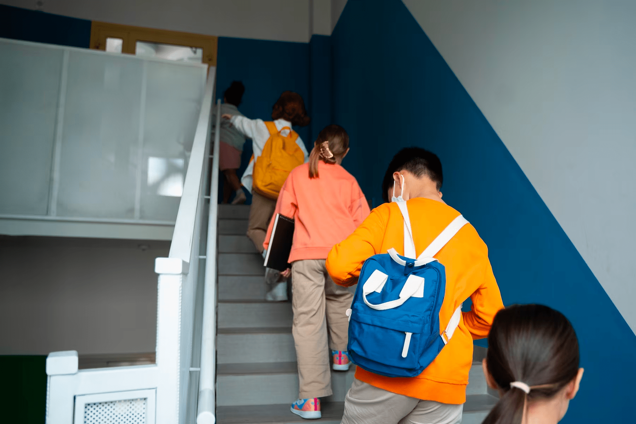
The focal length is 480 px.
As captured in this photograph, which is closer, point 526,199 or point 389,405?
point 389,405

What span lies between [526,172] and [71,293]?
5.10 metres

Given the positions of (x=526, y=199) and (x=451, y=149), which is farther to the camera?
(x=451, y=149)

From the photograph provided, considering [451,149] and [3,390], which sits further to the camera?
[3,390]

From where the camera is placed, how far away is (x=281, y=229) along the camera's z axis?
2.23 m

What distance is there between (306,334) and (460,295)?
1.00 m

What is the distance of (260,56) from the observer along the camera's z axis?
6.25 metres

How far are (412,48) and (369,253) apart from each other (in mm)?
2865

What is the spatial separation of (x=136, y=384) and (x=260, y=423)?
116 centimetres

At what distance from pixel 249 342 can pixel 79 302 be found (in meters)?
3.80

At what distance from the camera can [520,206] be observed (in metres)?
2.33

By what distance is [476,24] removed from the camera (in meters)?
2.78

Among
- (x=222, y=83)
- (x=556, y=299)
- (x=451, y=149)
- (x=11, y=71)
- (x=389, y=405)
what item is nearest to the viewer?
(x=389, y=405)

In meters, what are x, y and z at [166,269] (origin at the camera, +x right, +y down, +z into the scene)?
(-0.31, 0.12, 0.97)

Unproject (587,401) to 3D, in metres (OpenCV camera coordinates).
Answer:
(1.05, 0.74, 1.85)

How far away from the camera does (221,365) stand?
2.43m

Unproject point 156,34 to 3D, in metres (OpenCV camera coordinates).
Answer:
(-2.03, -2.23, 6.00)

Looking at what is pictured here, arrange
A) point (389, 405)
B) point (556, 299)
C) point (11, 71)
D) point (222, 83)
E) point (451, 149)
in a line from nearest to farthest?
point (389, 405) < point (556, 299) < point (451, 149) < point (11, 71) < point (222, 83)

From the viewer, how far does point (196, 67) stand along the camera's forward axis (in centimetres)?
408

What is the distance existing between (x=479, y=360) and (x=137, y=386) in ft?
6.92

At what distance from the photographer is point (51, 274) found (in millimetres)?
5457

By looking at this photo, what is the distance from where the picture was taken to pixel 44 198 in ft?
12.2

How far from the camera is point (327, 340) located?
2.37 m
